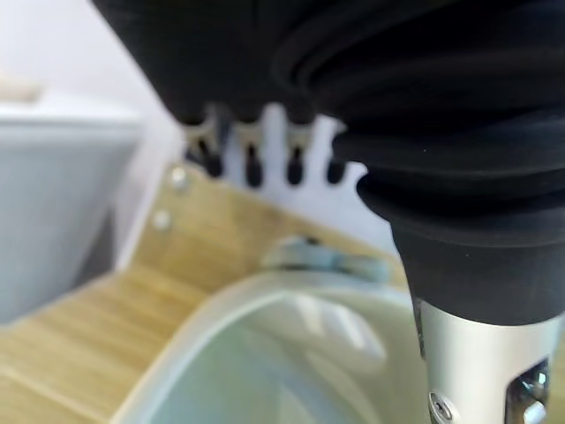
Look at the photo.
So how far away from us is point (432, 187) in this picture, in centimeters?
6.9 centimeters.
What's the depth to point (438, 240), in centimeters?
7.7 centimeters.
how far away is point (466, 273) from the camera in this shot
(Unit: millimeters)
79 millimeters.
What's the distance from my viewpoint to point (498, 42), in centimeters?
4.6 centimeters.
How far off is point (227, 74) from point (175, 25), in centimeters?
1.8 centimeters.
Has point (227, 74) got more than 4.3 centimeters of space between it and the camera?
Yes.
